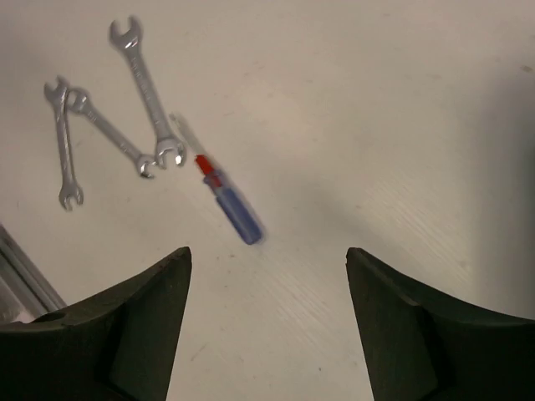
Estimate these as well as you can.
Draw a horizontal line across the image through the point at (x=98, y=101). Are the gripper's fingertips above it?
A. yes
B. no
B. no
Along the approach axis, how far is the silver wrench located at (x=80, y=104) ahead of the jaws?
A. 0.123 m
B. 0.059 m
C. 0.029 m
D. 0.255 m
D. 0.255 m
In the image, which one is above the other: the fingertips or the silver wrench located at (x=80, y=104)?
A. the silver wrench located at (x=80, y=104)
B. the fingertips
A. the silver wrench located at (x=80, y=104)
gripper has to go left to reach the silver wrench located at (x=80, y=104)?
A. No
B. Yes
B. Yes
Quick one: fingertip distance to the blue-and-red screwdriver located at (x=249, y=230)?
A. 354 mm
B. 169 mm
B. 169 mm
